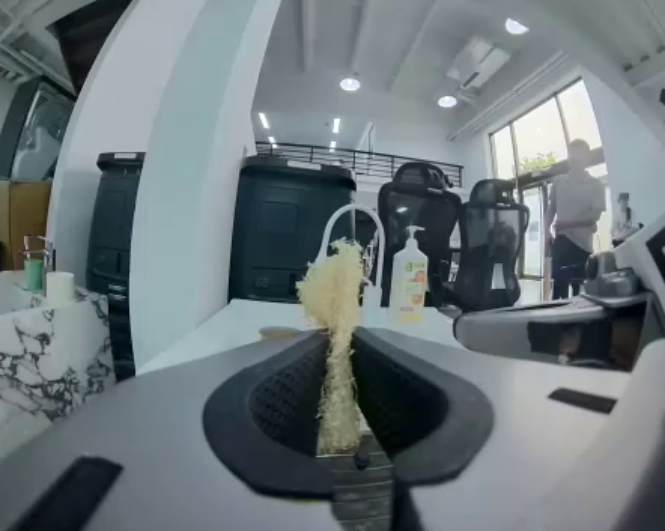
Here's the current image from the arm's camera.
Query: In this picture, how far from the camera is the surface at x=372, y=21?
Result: about 320.6 centimetres
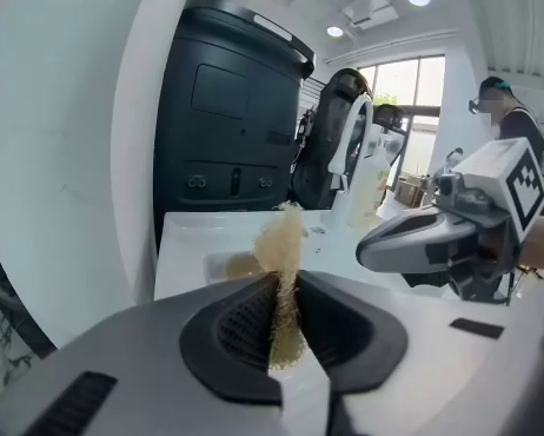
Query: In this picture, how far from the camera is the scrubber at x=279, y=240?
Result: about 11.0 centimetres
